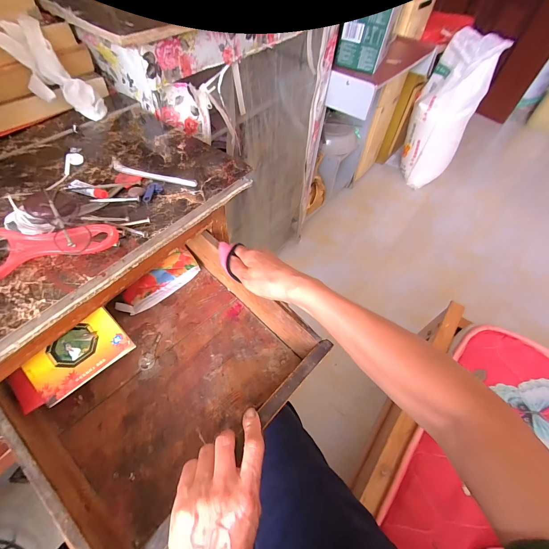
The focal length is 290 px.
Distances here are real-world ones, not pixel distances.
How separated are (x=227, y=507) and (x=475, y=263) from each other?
1.525 m

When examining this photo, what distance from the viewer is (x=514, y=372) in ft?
2.167

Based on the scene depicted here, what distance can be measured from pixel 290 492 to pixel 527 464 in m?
0.364

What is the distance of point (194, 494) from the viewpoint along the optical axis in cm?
26.0

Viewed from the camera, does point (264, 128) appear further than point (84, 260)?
Yes

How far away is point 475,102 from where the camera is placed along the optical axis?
127.6 cm

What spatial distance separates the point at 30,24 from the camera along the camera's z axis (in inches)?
15.18

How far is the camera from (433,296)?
1361 mm

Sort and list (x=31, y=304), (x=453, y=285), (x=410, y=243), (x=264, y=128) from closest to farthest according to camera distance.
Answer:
(x=31, y=304)
(x=264, y=128)
(x=453, y=285)
(x=410, y=243)

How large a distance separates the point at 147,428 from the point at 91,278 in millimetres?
227

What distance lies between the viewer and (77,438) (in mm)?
363

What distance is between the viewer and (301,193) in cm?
112.7

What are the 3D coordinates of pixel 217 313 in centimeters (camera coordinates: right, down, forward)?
(-9.5, 6.5, 47.2)

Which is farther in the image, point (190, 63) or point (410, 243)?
point (410, 243)

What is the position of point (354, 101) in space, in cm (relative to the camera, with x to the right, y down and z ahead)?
(23.9, -51.5, 85.2)

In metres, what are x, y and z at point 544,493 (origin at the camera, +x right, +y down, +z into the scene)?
(0.190, 0.153, 0.200)

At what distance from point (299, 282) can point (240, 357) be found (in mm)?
174

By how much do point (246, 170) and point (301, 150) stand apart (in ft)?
2.045

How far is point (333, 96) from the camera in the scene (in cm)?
88.0

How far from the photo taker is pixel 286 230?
1.217 m

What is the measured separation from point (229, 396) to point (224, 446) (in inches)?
5.23

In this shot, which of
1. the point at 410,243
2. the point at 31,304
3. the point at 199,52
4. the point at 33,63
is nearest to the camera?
the point at 31,304

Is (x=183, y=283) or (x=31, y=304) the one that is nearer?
(x=31, y=304)
